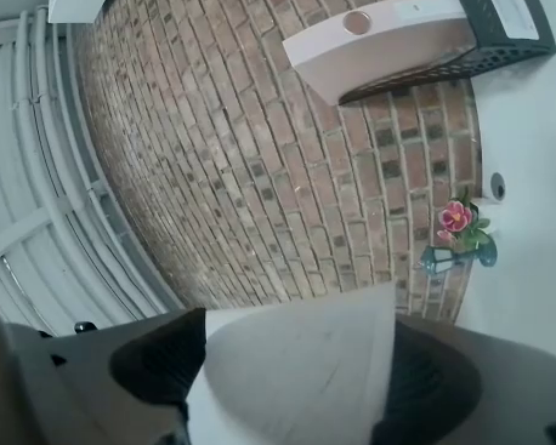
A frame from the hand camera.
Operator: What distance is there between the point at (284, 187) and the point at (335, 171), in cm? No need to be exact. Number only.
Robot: 15
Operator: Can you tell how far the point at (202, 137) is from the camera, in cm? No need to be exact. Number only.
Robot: 55
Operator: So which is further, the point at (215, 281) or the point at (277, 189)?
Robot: point at (215, 281)
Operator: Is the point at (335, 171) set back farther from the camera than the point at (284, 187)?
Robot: no
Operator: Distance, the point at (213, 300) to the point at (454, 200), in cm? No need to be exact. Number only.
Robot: 122
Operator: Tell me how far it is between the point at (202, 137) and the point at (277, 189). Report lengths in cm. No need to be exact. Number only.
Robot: 31
